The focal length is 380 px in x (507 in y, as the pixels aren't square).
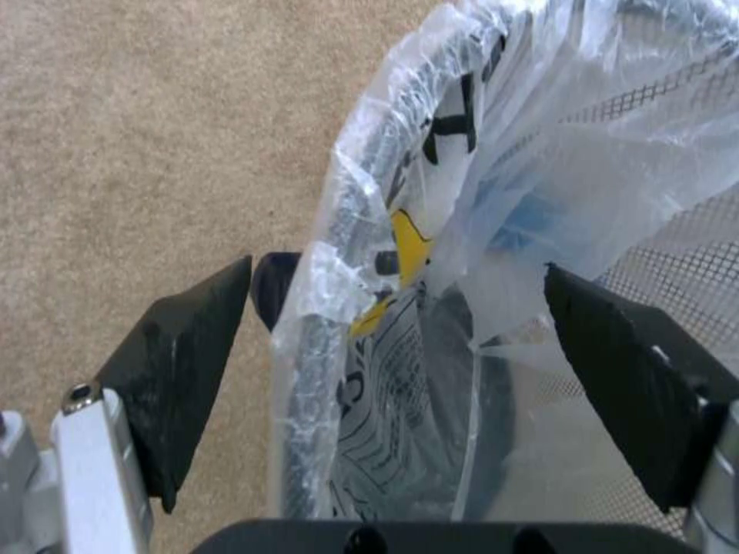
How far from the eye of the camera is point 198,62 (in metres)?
0.37

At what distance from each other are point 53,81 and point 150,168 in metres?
0.11

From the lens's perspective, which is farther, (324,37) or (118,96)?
(324,37)

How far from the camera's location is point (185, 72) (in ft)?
1.21

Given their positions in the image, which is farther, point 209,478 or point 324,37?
point 324,37

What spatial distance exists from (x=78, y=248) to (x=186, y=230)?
0.292 feet

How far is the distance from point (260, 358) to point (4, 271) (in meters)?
0.22

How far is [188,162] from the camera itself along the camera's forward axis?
13.94 inches

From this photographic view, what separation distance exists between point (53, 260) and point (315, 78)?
273mm

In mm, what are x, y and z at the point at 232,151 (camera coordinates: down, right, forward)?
(-94, -133, 365)

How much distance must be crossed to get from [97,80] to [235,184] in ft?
0.48

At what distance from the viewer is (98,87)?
13.69 inches

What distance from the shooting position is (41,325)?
30.8 cm

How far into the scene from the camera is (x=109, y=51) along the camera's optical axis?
0.35m

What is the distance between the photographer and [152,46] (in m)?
0.36

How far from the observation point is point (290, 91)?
388mm

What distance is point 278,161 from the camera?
0.37m

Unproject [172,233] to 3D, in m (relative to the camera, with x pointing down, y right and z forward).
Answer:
(-0.032, -0.181, 0.341)

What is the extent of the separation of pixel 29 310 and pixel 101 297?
0.180 ft

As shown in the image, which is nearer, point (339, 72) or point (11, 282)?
point (11, 282)

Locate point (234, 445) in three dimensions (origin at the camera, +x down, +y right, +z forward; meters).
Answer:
(0.110, -0.119, 0.329)
